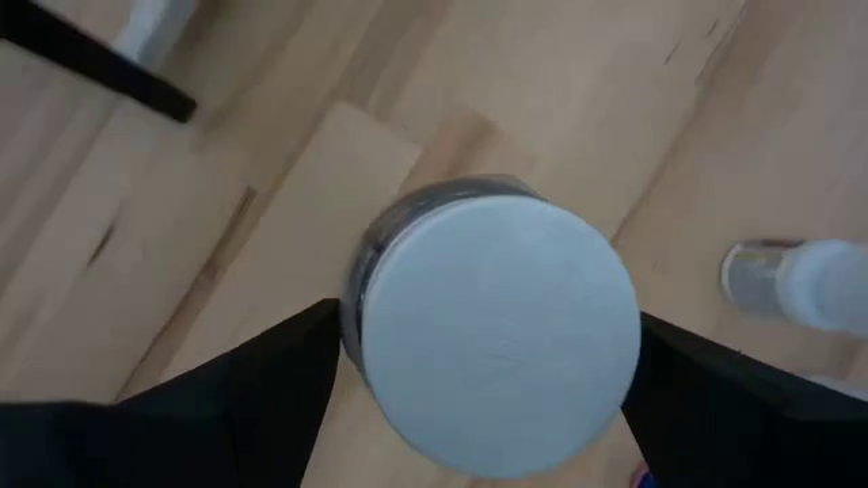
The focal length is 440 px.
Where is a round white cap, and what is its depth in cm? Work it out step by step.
Pixel: (502, 311)
Edge pixels: (362, 337), (639, 337)
Size in the image = 639 - 362 = 277 px
Physical size ≈ 4.8 cm
Depth = focal length · physical size / size in the image = 440 · 4.8 / 277 = 7.6 cm
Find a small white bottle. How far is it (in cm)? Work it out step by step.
Pixel: (796, 279)
Edge pixels: (794, 241), (794, 321)
Size in the image = 321 - 241 = 80 px
Physical size ≈ 3.2 cm
Depth = focal length · physical size / size in the image = 440 · 3.2 / 80 = 17.6 cm
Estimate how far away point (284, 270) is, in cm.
18.4
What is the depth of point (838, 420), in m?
0.054
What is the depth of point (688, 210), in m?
0.202
